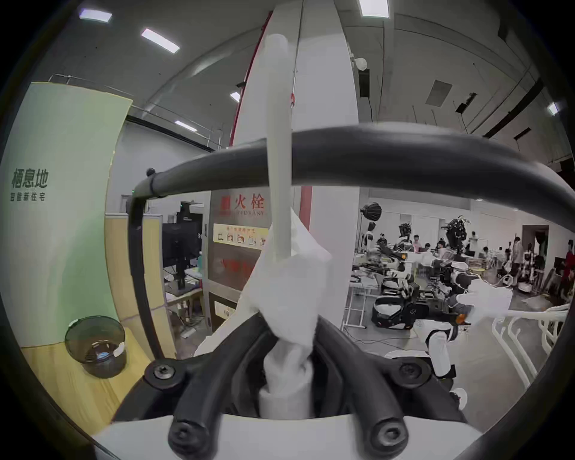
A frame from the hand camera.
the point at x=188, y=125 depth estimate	13 feet.
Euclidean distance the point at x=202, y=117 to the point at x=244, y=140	15 feet.
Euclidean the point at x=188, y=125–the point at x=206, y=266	17 feet.
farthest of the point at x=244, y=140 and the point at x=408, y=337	The point at x=408, y=337.
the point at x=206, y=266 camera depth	4 feet.
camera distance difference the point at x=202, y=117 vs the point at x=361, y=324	7 feet.
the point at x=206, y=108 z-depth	12 feet.
